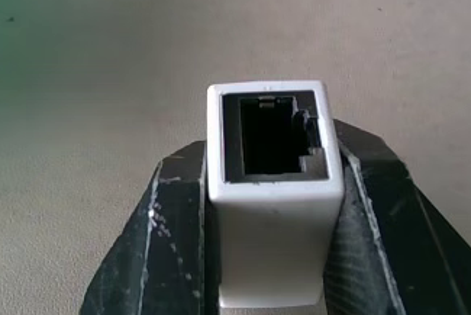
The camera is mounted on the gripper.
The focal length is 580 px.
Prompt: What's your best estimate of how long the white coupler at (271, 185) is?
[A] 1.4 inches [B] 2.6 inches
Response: A

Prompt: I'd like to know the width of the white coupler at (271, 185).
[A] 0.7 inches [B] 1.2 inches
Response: A

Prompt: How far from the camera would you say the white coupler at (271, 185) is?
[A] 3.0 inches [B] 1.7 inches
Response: A

